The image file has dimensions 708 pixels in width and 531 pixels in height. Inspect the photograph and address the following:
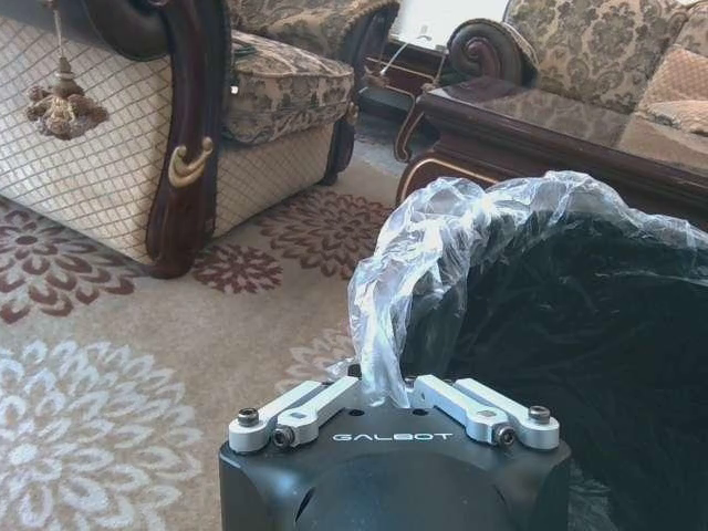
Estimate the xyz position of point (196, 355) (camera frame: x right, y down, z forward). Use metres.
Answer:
(-0.291, 0.153, 0.793)

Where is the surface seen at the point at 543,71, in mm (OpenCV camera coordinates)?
(911, -976, 2100)

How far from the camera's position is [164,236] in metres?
0.86

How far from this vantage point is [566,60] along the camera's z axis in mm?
2062

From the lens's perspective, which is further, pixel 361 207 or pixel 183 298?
pixel 361 207

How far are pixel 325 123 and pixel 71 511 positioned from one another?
106.6 centimetres

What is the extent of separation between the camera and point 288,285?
1.04 meters

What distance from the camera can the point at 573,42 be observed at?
203.9cm

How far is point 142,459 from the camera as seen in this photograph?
0.61 metres

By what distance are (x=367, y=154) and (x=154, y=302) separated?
4.718 ft

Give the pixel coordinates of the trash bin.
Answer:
(597, 344)

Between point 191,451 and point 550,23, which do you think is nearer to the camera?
point 191,451

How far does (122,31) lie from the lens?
61.7 cm

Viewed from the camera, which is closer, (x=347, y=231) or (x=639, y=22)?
(x=347, y=231)

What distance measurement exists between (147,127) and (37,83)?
25.5 centimetres

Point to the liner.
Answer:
(412,278)

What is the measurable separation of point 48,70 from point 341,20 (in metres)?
0.78

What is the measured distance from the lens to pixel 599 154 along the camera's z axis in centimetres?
62.2

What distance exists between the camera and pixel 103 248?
99.4cm
